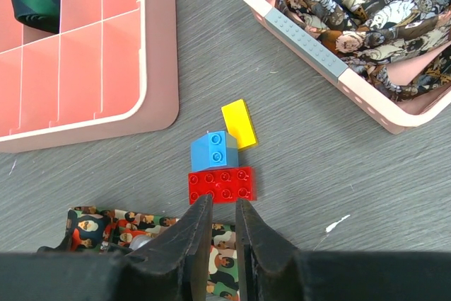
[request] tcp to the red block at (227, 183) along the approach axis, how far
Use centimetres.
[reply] 9.1 cm
